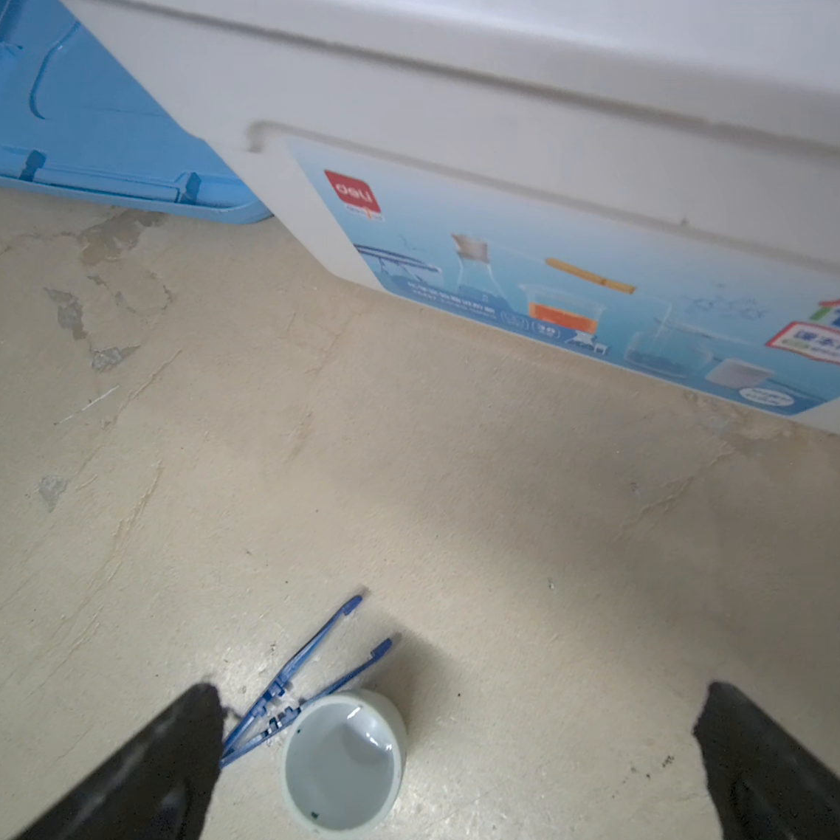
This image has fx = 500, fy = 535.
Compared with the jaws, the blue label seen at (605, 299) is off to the right.
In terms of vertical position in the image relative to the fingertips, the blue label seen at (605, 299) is further up.
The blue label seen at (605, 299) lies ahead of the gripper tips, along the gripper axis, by 0.099m.
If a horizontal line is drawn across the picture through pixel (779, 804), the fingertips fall above it.
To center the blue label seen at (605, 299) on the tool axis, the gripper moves 0.048m to the right and 0.052m up.
